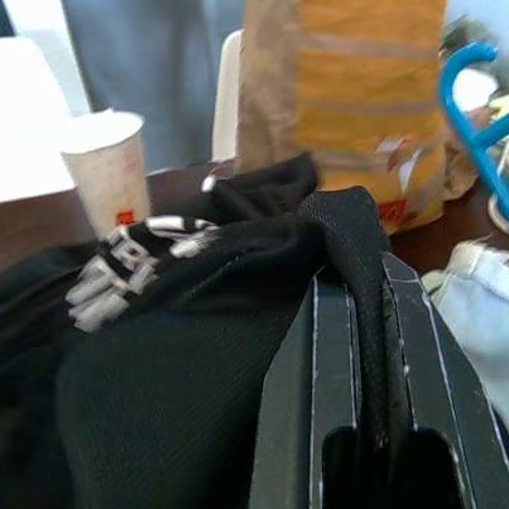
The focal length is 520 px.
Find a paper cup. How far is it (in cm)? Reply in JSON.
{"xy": [102, 145], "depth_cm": 46.2}
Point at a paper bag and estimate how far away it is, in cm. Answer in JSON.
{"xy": [344, 15], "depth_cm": 34.1}
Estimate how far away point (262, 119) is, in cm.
41.0
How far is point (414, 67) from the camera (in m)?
0.36
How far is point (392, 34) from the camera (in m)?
0.35
